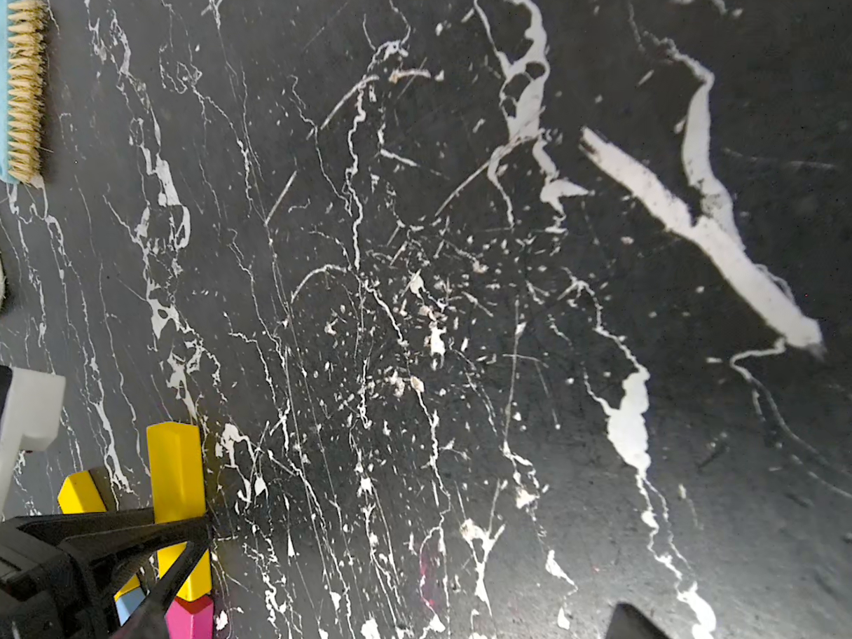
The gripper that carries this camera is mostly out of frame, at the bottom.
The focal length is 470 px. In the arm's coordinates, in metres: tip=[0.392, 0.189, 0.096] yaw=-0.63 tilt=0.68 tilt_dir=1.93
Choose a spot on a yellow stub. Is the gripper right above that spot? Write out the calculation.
Yellow stub: at (191, 583)
Going straight down, the gripper lands at: (527, 496)
Offset right in the picture ≈ -0.184 m
Offset up in the picture ≈ -0.085 m
Picture right, in the arm's axes = (cos(yaw), sin(yaw)) = (cos(-0.63), sin(-0.63)) = (0.808, -0.589)
Picture up, in the arm's axes = (-sin(yaw), cos(yaw)) = (0.589, 0.808)
Move = offset right × picture right + offset up × picture up = -0.184 × (0.808, -0.589) + (-0.085) × (0.589, 0.808) = (-0.199, 0.040) m
Target = tip + move = (0.392, 0.189) + (-0.199, 0.040) = (0.193, 0.229) m
Distance to move = √((-0.199)² + 0.040²) = 0.203 m
Lined up (within 0.02 m)? 0.203 ≥ 0.02, so no
